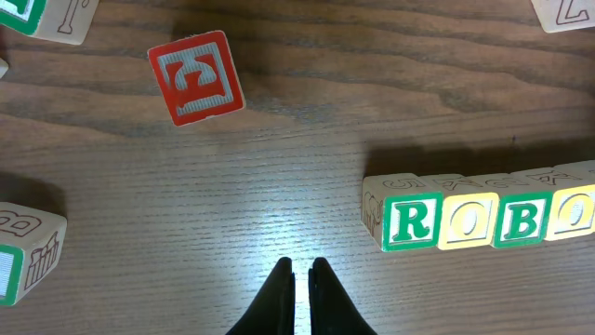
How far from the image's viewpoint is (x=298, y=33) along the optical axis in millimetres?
142

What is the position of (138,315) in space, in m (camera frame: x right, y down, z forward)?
(-0.093, 0.086, 0.173)

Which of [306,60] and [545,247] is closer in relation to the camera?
[306,60]

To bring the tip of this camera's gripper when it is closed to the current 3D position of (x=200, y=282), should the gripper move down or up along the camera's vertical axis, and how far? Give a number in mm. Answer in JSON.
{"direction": "down", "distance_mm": 32}

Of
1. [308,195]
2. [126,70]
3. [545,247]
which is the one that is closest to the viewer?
[126,70]

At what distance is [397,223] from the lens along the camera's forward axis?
144 millimetres

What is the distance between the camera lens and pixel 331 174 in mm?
164

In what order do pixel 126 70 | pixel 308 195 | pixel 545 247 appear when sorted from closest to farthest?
pixel 126 70 < pixel 308 195 < pixel 545 247

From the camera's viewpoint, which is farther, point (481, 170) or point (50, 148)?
point (481, 170)

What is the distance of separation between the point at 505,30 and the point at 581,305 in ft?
0.689

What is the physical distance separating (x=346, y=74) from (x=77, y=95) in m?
0.126

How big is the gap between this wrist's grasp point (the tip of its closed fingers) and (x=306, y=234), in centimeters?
7.8

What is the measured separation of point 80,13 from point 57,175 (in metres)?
0.077

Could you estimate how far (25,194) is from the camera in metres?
0.146

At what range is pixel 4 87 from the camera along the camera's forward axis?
13.2cm

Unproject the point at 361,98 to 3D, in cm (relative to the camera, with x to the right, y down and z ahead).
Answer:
(3.1, -3.6, 15.5)

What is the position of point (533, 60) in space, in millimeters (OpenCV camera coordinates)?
(126, -58, 162)

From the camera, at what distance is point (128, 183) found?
0.496 feet

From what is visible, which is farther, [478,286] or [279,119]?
[478,286]

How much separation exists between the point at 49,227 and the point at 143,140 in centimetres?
5.9

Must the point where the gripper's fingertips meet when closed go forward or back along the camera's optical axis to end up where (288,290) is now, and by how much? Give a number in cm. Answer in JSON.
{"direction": "back", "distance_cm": 2.0}

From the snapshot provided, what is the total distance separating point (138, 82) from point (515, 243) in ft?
0.671

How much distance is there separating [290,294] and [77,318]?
0.161 metres

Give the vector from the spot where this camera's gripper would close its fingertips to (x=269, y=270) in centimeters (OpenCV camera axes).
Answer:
(-1.7, 2.6, 8.1)

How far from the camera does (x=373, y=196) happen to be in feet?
0.503

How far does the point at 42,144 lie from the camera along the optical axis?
0.140m

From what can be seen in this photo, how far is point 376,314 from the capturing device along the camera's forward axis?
19.7 centimetres
